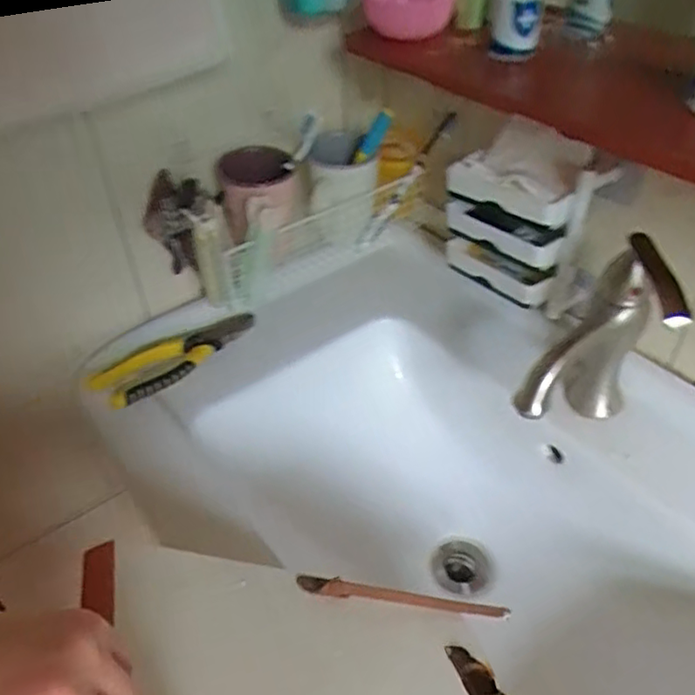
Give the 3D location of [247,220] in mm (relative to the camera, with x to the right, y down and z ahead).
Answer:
(-90, -114, 554)

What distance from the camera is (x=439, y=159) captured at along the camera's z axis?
2.149ft

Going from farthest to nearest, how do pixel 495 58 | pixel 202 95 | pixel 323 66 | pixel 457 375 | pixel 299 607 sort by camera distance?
pixel 457 375
pixel 323 66
pixel 202 95
pixel 495 58
pixel 299 607

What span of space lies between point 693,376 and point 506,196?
250 millimetres

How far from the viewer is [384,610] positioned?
0.45m

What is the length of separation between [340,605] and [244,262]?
1.085 ft

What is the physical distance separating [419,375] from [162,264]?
30.8 cm

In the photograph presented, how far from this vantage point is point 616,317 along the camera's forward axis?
51.6 centimetres

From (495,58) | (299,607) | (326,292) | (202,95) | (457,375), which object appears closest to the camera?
(299,607)

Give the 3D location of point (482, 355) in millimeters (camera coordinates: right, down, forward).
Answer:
(145, 9, 663)

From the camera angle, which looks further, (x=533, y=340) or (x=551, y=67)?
(x=533, y=340)

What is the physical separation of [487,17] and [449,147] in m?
0.14

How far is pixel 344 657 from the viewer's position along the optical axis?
40.7 cm

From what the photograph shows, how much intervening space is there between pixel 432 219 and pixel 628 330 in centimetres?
25.5

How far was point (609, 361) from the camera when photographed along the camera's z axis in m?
0.55

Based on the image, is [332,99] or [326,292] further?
[326,292]

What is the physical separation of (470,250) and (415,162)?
0.357 feet

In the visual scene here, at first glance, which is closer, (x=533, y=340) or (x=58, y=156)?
(x=58, y=156)

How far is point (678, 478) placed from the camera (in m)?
0.56

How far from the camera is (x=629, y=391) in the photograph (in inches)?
22.80

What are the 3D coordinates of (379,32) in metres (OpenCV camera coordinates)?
(0.029, -0.283, 0.557)

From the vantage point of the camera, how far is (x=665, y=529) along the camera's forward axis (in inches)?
21.98

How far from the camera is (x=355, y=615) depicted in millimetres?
434
